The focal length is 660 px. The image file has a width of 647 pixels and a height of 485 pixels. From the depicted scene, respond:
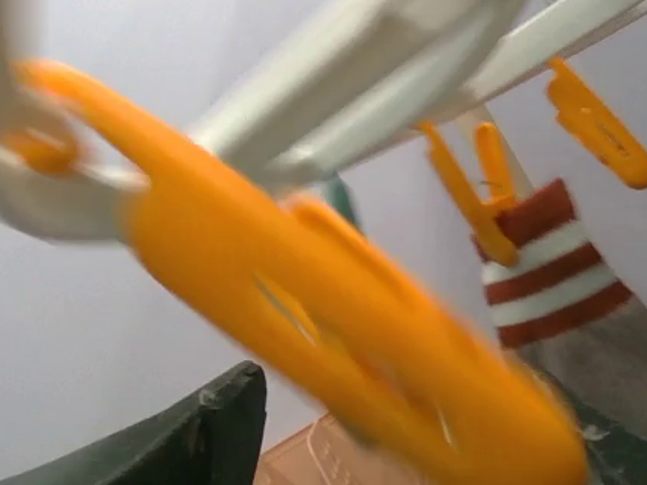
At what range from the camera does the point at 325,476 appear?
0.68 metres

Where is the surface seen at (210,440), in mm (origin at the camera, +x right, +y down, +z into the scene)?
(-19, 34, 115)

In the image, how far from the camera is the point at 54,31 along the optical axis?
79.6 cm

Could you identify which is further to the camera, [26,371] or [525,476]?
[26,371]

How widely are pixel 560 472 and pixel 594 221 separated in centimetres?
69.7

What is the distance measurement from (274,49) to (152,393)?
415 mm

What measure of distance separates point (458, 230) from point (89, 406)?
474mm

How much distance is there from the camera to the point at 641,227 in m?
0.72

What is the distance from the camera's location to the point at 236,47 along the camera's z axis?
771 mm

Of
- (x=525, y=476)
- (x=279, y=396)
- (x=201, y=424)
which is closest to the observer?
(x=525, y=476)

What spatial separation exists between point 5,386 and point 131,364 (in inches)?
5.92

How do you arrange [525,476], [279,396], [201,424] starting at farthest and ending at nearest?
[279,396], [201,424], [525,476]

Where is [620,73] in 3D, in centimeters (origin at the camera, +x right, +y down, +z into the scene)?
(30.9, -17.7, 66.7)

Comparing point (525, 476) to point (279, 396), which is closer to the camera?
point (525, 476)

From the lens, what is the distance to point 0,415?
81.0cm

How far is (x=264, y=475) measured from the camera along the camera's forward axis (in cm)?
75.4

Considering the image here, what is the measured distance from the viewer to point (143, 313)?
788 mm

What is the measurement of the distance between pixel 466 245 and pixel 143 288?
372mm

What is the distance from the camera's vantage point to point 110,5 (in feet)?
2.58

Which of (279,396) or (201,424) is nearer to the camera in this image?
(201,424)

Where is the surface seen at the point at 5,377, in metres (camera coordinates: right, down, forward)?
(-0.364, 0.159, 0.809)

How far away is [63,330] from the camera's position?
31.49 inches

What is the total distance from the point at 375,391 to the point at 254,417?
6.0cm
